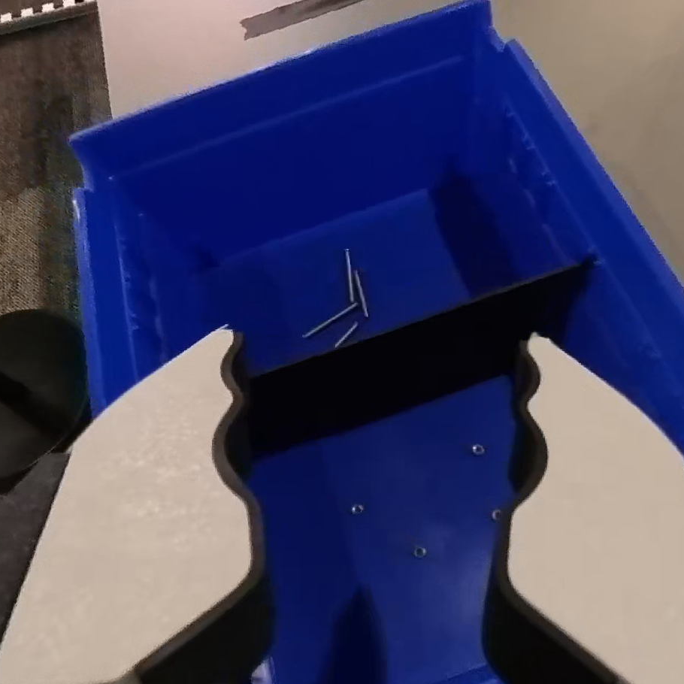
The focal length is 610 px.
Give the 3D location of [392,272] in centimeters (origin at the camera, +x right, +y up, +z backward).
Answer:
(3.2, 3.9, -35.5)

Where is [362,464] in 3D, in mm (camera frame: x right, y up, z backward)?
(13, -63, -302)

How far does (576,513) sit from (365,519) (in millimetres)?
219

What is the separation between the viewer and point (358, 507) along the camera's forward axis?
290 millimetres

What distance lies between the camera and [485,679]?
211 millimetres

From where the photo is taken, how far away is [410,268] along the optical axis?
35.4cm

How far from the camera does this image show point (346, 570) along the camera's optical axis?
0.28 m

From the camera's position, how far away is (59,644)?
65 mm

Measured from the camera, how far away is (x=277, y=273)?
1.219 feet

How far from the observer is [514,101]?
289 mm

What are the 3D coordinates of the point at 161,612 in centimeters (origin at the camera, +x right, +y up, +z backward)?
(-2.0, -3.1, -6.8)

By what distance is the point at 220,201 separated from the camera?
1.154 ft

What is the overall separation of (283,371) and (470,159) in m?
0.19

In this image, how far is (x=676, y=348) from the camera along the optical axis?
20.8 centimetres
